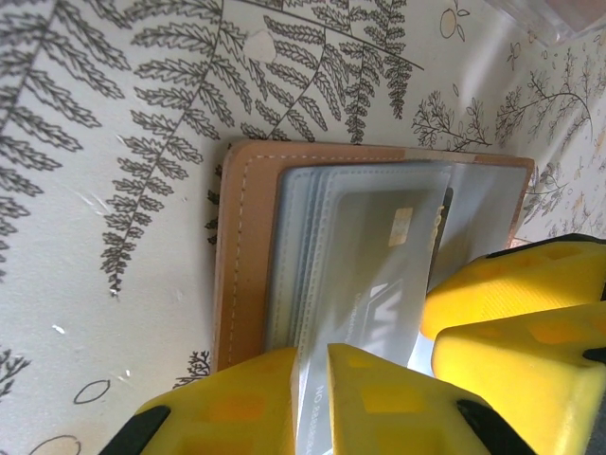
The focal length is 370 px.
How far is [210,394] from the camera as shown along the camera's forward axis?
0.226 ft

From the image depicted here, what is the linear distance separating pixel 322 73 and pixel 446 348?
0.08 metres

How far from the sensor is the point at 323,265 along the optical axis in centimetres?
8.8

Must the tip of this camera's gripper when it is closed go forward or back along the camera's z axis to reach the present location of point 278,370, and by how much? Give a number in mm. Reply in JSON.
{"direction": "back", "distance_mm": 17}

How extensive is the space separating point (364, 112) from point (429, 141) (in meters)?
0.04

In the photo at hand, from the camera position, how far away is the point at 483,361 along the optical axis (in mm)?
94

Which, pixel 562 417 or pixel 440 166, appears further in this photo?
pixel 440 166

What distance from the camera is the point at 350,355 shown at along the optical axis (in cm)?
8.3

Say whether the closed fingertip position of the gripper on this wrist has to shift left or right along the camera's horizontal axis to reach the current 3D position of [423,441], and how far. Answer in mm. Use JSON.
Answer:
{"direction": "right", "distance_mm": 17}

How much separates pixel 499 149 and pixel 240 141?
0.13 meters

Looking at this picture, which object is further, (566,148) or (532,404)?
(566,148)

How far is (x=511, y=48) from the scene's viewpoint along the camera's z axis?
0.459 ft

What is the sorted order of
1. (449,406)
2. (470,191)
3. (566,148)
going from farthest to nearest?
(566,148)
(470,191)
(449,406)

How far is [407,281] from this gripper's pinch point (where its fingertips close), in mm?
41

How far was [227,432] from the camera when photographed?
0.06 metres

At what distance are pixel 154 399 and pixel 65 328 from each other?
0.02 m

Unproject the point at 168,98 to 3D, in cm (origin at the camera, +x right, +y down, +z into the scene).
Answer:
(-2.4, -2.3, 6.4)

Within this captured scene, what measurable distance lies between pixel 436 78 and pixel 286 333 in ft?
0.29

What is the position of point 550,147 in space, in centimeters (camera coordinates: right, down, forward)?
(13.6, -4.5, 20.3)

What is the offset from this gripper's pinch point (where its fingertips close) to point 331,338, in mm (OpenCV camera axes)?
(5, -5, 6)

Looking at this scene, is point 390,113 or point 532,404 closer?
point 532,404

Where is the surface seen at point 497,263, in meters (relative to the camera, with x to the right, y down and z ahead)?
(0.070, 0.013, 0.135)

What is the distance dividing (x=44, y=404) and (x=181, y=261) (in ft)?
0.11

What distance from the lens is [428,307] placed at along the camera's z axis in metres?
0.13

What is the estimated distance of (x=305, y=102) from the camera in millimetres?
84

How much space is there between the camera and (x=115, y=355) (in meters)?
0.07

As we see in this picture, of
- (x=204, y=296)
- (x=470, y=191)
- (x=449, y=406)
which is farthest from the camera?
(x=470, y=191)
